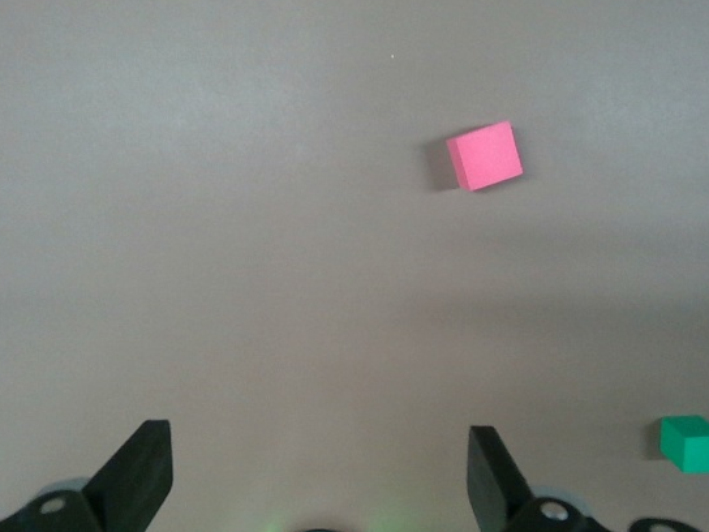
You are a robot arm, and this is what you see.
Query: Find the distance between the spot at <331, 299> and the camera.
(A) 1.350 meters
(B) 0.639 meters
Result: B
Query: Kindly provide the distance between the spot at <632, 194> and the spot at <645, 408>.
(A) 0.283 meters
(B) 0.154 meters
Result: A
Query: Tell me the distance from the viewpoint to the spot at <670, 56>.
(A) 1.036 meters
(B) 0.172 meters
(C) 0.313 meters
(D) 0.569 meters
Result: D
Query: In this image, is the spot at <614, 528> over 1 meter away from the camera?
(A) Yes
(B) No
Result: B
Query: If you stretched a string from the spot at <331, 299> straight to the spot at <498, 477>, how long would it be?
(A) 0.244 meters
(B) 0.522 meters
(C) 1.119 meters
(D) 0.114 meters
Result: B
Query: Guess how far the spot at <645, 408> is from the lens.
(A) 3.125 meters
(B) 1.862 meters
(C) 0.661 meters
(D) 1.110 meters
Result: C
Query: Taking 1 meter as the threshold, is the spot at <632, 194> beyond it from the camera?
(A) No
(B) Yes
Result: A
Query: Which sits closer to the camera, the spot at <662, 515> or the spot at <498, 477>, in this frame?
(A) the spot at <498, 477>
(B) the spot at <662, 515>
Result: A
